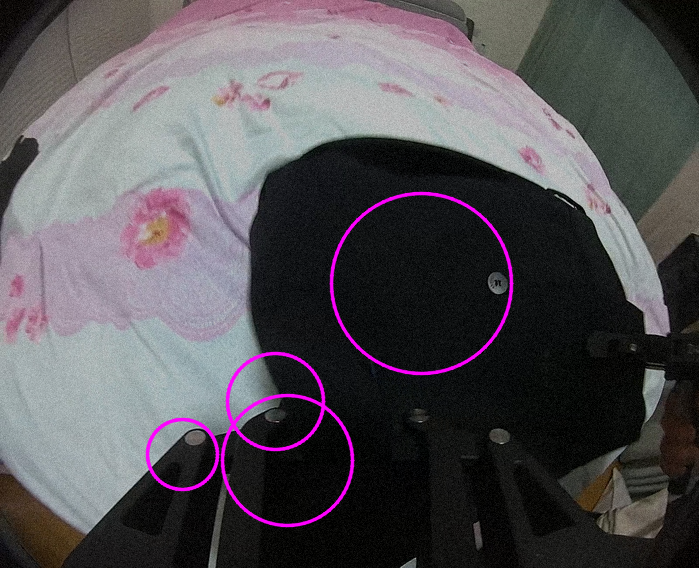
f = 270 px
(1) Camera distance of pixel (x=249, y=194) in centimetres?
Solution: Pixel (x=249, y=194) sits about 20.4 centimetres away.
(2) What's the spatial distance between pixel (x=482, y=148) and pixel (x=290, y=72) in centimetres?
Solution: ~27.2 centimetres
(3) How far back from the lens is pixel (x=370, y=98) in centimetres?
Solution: 25.5 centimetres from the camera.
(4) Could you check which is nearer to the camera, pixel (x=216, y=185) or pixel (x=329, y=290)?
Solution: Pixel (x=329, y=290), by the look of it.
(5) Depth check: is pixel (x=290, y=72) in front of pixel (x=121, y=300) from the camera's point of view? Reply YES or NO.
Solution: NO
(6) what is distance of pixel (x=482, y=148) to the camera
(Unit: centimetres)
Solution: The camera is 27.1 centimetres from pixel (x=482, y=148).
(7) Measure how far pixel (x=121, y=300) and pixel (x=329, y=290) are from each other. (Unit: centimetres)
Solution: Straight line: 17.1 centimetres.
